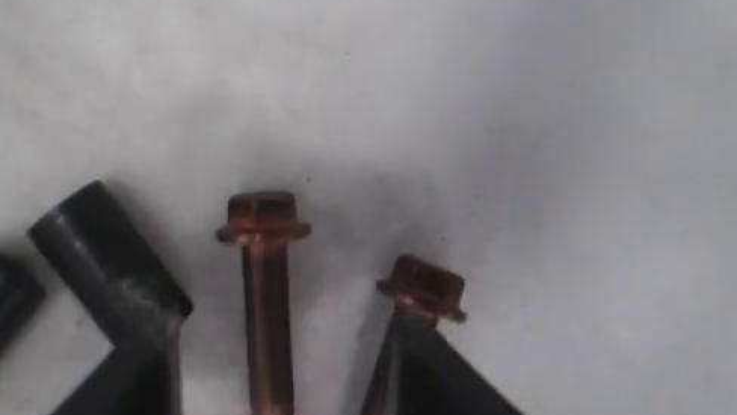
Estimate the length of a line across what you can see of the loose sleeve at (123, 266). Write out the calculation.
Actual size ≈ 1.8 cm
Edges: (80, 301), (150, 245)
Apparent size = √((150 - 80)² + (301 - 245)²) = 90 px
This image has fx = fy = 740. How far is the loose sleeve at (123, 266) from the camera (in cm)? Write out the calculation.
Depth = focal length · actual size / apparent size = 740 · 1.8 / 90 = 14.8 cm
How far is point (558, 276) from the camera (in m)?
0.180
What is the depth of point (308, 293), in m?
0.171
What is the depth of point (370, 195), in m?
0.174
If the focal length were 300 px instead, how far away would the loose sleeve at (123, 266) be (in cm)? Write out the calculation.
Depth = focal length · actual size / apparent size = 300 · 1.8 / 90 = 6.0 cm
